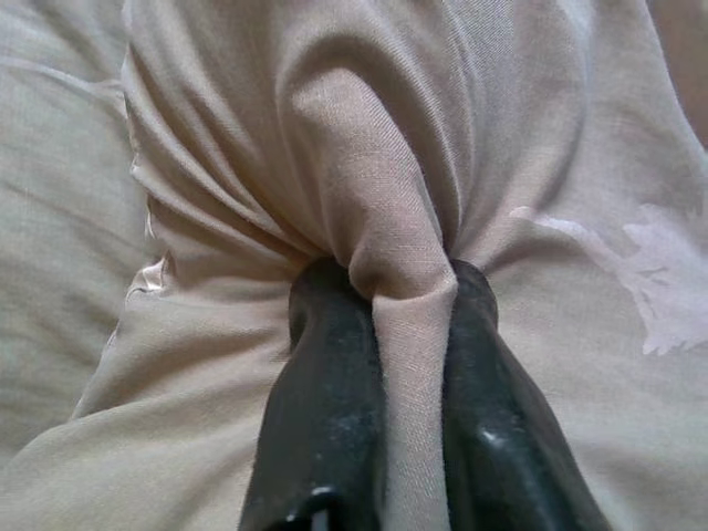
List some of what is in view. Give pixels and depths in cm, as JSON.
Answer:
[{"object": "cloth", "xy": [403, 322], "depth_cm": 6.3}]

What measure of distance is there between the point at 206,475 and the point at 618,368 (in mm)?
93

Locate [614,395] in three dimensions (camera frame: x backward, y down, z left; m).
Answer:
(-0.097, 0.028, -0.056)

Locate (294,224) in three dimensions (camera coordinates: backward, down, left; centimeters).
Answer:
(-9.5, -0.9, 1.3)

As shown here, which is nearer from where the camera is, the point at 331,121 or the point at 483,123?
the point at 331,121

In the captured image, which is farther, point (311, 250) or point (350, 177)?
point (311, 250)

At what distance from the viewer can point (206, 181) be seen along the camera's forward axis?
0.097m

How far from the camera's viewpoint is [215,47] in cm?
8.3

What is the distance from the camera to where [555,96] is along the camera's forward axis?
3.87 inches

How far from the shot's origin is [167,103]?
9.3 cm

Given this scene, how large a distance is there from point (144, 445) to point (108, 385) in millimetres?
20

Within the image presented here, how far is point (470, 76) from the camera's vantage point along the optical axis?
0.253 feet

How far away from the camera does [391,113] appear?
69 millimetres

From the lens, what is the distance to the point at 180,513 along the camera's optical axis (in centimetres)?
8.9

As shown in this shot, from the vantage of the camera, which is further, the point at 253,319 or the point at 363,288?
the point at 253,319

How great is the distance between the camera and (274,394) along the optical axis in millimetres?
62

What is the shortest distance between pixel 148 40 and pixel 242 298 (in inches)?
2.35
